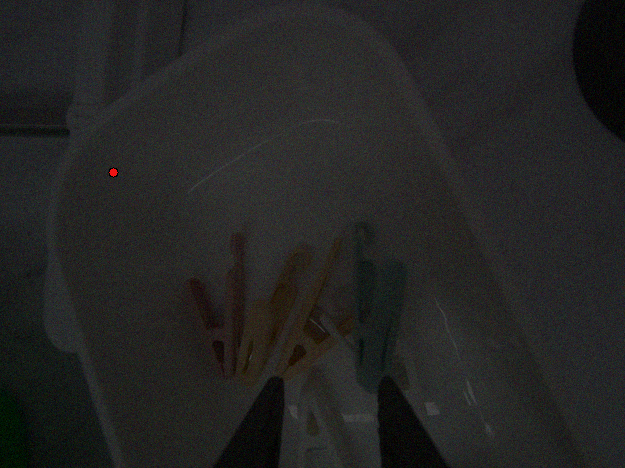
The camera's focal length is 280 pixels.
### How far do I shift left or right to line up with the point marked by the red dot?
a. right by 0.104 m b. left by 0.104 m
b

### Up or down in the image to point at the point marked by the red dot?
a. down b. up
b

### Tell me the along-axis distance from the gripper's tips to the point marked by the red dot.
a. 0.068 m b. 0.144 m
a

